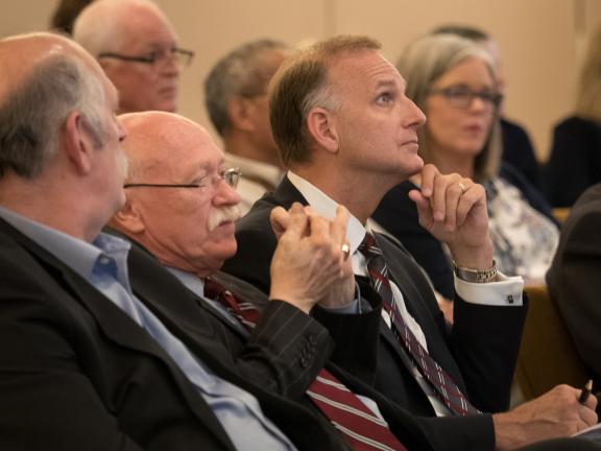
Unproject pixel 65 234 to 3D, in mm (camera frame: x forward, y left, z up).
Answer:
(3858, 370, -14)

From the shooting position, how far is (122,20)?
8.55 meters

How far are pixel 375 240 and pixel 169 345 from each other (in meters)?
1.56

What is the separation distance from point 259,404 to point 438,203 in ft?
4.99

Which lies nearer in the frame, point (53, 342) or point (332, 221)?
point (53, 342)

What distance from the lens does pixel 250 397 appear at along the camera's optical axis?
4133mm

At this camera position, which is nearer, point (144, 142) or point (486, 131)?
point (144, 142)

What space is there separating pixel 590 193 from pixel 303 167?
56.0 inches

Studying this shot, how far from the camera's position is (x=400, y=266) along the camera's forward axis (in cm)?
585

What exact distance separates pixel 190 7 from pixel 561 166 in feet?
7.20

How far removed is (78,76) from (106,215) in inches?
9.6

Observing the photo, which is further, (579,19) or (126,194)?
(579,19)

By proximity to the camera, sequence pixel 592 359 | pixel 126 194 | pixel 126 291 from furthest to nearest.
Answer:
pixel 592 359 → pixel 126 194 → pixel 126 291

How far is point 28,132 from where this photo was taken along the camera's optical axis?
12.5ft

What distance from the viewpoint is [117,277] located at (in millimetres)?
4079

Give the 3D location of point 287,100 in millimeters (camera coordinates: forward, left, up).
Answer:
(5715, 30, 291)

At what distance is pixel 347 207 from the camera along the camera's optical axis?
5.58 meters

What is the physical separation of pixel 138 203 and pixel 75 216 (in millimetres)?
941

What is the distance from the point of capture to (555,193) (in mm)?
11443

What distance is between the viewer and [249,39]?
12813 millimetres

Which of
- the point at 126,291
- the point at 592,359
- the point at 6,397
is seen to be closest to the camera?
the point at 6,397

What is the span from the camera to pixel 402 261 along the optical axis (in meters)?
5.94

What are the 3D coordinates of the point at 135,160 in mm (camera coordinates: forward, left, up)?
(4848, 327, 129)
